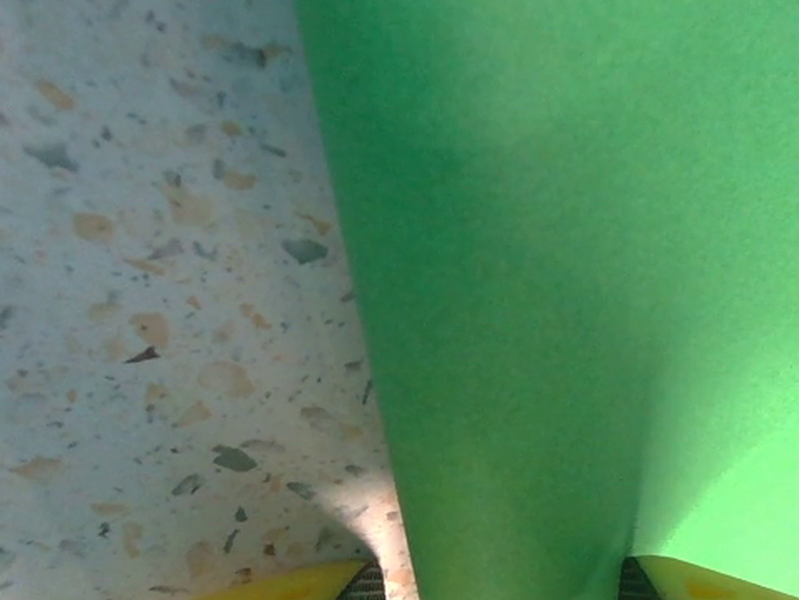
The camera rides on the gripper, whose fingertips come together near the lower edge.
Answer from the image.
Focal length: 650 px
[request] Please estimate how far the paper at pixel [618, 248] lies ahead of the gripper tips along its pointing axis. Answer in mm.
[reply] I'd say 9mm.
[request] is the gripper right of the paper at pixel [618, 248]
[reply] No.
